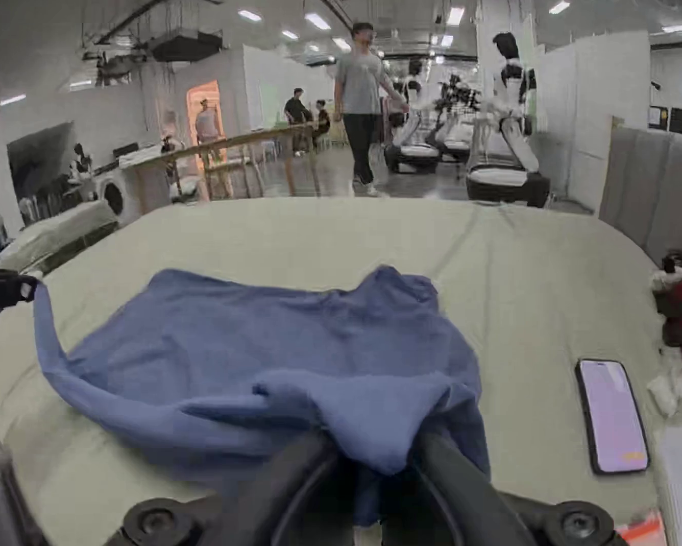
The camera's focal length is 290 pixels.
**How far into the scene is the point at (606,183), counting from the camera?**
2.2 ft

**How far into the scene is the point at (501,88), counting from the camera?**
5.7 ft

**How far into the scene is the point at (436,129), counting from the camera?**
13.9 ft

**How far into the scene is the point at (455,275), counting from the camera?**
1.6 ft

